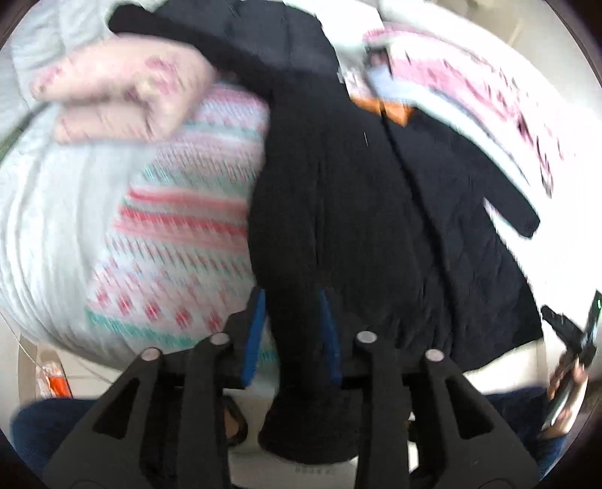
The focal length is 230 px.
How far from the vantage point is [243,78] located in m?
0.398

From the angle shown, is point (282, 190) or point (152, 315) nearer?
point (152, 315)

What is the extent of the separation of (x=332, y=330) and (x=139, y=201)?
257mm

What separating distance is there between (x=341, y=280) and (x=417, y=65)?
56.8 cm

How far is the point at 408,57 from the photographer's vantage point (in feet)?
1.303

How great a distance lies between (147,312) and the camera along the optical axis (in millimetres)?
178

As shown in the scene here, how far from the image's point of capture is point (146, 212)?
225 millimetres

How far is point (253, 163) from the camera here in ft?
0.995

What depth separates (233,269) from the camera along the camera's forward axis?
22.5cm

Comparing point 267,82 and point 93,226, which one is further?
point 267,82

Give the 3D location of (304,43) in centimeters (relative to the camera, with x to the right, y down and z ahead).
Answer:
(2.9, -50.6, 43.8)

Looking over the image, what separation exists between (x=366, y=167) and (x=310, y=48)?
392 mm

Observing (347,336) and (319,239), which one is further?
(319,239)

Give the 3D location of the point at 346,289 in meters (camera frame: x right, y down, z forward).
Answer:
(0.057, 0.052, 0.242)

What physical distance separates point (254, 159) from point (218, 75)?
0.251 m

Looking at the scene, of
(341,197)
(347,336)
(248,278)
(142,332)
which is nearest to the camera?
(347,336)

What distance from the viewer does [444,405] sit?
4.4cm

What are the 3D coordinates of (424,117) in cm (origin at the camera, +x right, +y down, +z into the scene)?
(35.9, -33.6, 49.5)

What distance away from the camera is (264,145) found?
315mm

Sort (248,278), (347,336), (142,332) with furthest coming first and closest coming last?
(248,278) > (142,332) > (347,336)

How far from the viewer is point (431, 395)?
0.163 ft

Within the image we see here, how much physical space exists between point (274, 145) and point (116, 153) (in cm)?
23.9
